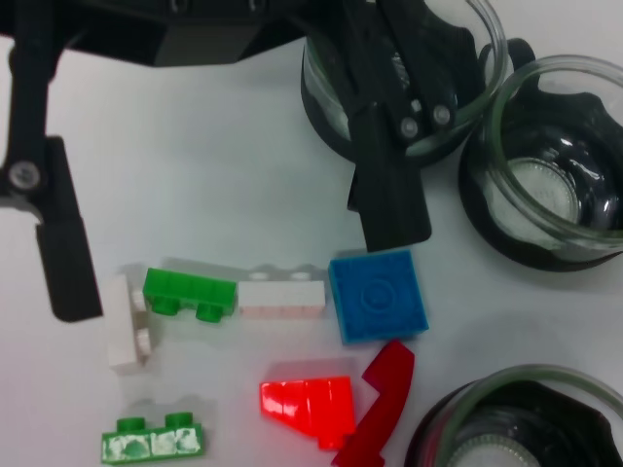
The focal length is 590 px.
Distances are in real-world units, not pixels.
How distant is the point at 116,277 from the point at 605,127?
0.643 ft

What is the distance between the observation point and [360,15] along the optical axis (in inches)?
5.80

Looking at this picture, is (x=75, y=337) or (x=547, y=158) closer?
(x=75, y=337)

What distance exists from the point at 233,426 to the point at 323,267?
0.068 metres

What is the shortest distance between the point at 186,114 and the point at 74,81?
49 mm

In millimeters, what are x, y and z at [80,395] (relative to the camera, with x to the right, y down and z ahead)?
(-82, 55, 206)

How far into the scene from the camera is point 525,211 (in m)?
0.203

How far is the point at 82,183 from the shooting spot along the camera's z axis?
235 millimetres

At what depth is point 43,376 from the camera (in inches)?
8.15

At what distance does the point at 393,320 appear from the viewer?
8.59 inches

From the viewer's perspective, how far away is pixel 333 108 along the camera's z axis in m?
0.220

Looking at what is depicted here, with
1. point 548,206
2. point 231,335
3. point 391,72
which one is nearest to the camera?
point 391,72

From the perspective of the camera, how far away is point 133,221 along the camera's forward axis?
0.231m

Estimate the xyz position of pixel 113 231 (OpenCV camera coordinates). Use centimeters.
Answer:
(-7.9, -0.2, 22.9)

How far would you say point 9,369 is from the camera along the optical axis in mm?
207

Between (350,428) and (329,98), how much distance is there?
0.382 feet

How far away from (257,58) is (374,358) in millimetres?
141

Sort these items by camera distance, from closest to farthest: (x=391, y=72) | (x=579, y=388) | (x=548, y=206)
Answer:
(x=391, y=72) → (x=579, y=388) → (x=548, y=206)

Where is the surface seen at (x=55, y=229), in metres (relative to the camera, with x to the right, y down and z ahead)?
(-0.054, -0.002, 0.124)

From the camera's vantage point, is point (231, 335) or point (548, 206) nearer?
point (231, 335)

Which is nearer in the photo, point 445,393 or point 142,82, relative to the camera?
point 445,393

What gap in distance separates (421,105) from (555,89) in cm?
10.8

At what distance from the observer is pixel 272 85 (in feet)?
0.854
